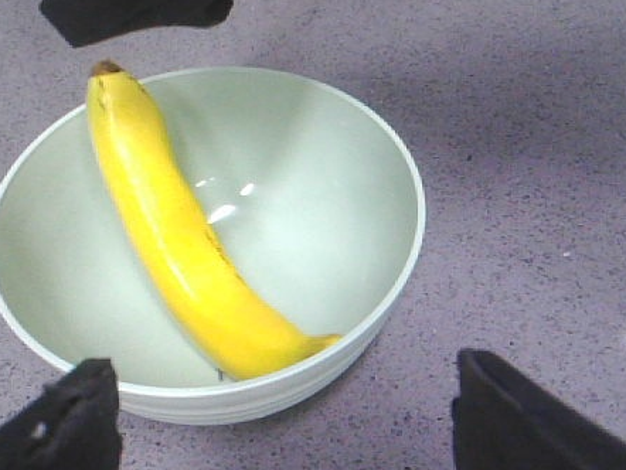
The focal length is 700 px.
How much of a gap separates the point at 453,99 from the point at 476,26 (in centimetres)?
9.6

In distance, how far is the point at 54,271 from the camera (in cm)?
33.7

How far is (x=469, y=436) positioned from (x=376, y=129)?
25.7cm

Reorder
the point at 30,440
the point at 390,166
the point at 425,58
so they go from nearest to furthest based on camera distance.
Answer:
1. the point at 30,440
2. the point at 390,166
3. the point at 425,58

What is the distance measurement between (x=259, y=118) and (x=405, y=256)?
14.2cm

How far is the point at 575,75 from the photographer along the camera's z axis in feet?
1.73

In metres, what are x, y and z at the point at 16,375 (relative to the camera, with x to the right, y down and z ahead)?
(-0.154, 0.073, 0.358)

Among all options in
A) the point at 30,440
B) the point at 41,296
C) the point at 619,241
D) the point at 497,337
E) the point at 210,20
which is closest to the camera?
the point at 30,440

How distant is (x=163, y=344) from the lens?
35.1 centimetres

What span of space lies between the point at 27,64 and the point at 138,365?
0.31 m

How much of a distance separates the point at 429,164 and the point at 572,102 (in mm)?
124

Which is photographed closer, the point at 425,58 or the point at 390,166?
the point at 390,166

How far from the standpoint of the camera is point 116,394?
0.11 m

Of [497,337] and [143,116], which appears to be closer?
[143,116]

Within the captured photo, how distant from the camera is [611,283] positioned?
1.328ft

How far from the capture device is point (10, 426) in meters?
0.09

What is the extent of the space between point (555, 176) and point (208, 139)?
225 millimetres

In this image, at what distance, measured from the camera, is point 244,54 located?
54.2cm

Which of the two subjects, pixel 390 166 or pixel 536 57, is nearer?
pixel 390 166

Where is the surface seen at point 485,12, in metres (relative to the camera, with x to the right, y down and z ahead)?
(0.140, -0.182, 0.582)

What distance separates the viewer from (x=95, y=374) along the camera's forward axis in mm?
102

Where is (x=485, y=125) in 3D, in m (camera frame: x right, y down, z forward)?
(0.119, -0.076, 0.492)

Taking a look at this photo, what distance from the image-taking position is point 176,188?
0.35 meters
